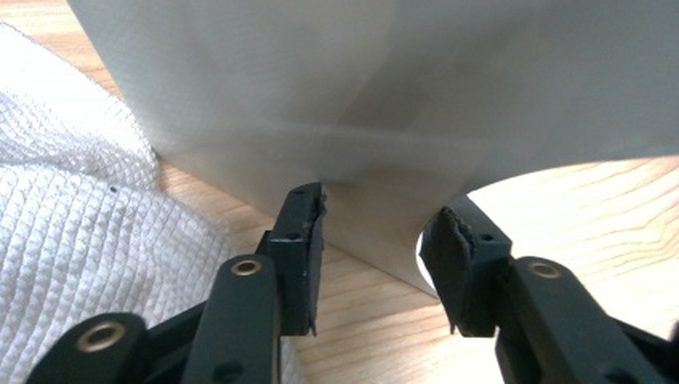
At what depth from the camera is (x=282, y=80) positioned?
3.00 inches

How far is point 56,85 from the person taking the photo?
13.5cm

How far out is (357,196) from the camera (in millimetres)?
95

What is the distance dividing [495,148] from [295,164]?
52 mm

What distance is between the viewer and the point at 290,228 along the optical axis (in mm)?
78

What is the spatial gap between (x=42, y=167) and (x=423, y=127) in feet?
0.35

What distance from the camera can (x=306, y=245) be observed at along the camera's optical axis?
7.6cm

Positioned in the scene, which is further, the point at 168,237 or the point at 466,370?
the point at 466,370

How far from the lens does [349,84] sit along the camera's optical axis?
0.228 feet

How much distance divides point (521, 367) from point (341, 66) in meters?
0.07

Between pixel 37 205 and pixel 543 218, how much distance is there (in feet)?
0.65

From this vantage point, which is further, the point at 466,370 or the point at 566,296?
the point at 466,370

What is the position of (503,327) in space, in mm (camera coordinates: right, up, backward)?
(34, -28, -72)

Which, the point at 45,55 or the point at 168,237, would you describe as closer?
the point at 168,237

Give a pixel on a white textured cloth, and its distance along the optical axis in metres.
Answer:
[72, 208], 0.098 metres

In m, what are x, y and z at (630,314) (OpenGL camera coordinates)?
(0.131, -0.055, -0.155)

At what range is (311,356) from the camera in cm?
12.8

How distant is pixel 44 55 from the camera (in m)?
0.14
